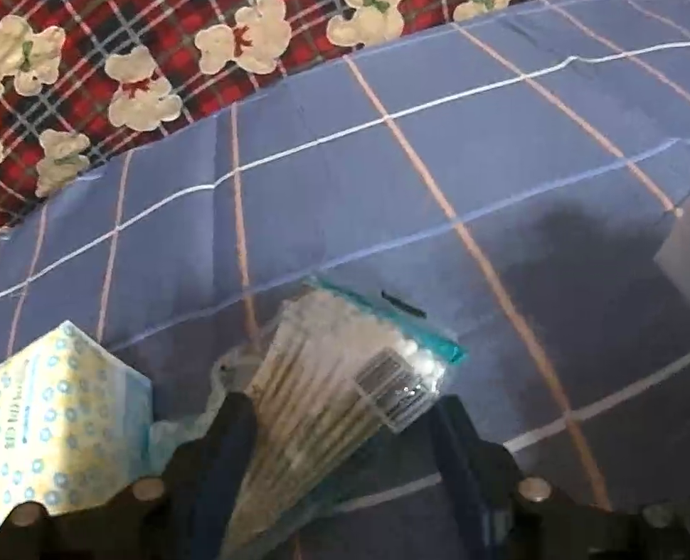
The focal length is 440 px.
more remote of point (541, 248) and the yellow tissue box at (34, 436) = point (541, 248)
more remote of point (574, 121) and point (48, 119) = point (48, 119)
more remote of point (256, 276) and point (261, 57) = point (261, 57)
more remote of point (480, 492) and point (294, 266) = point (294, 266)
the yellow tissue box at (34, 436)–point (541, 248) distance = 18.4 centimeters
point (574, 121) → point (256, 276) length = 17.5 centimeters
